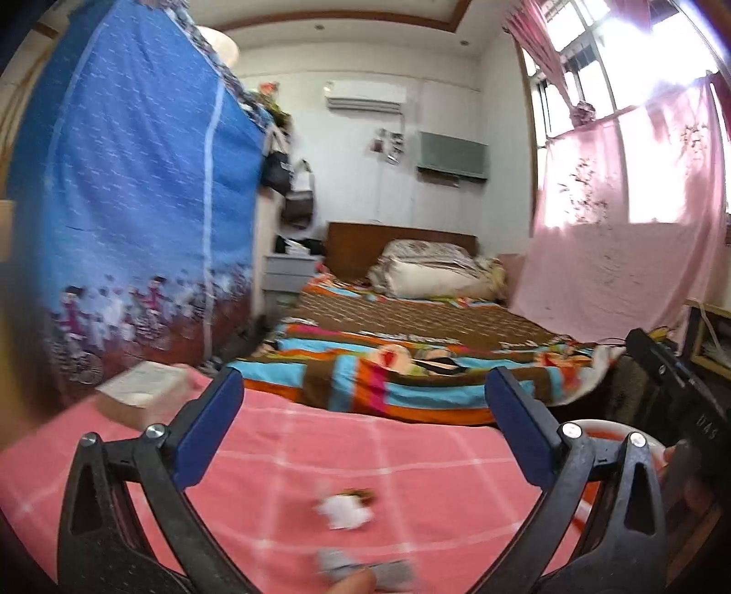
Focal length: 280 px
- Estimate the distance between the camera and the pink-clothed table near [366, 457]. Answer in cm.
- approximately 26 cm
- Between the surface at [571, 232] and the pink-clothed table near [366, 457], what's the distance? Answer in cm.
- approximately 162 cm
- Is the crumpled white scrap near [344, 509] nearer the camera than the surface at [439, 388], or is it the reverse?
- the crumpled white scrap near [344, 509]
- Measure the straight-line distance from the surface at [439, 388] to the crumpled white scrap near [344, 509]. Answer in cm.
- approximately 48 cm
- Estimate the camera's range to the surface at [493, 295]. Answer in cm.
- approximately 202 cm
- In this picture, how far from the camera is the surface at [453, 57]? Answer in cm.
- approximately 227 cm
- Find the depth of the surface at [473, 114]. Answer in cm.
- approximately 238 cm
